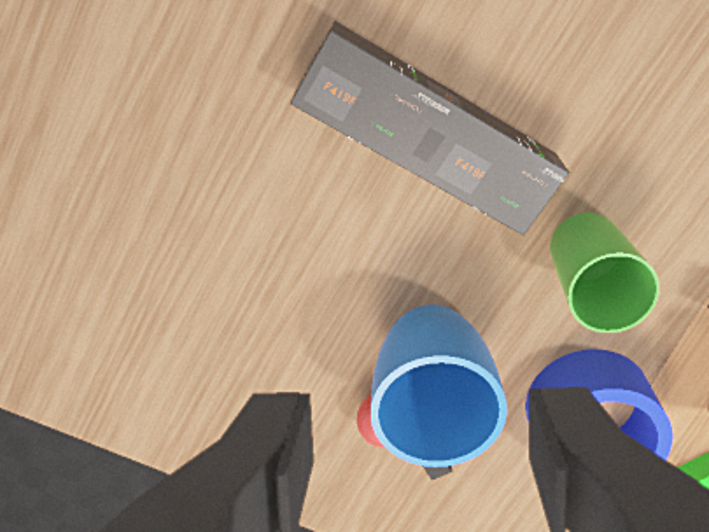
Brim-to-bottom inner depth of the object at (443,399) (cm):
8.2
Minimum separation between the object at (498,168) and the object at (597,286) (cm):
3.0
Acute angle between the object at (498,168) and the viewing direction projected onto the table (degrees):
64
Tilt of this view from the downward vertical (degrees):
28
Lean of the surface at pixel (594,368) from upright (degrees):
0
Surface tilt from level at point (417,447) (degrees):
89
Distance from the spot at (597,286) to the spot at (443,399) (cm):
13.7
